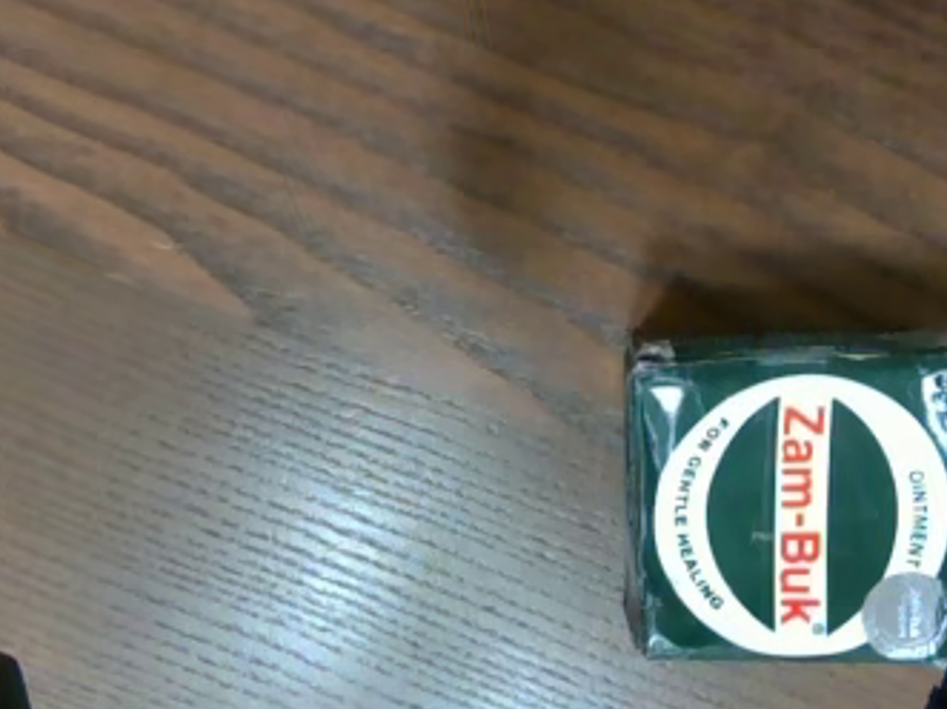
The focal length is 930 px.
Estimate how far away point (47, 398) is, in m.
0.214
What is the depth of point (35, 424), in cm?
21.6
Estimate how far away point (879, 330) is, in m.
0.191
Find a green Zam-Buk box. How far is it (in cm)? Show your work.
Location: (802, 433)
Edges: (796, 659), (803, 339)
Apparent size = sqrt((803 - 796)^2 + (659 - 339)^2) = 320 px
Actual size ≈ 6.2 cm
Distance = focal length * actual size / apparent size = 930 * 6.2 / 320 = 18.0 cm
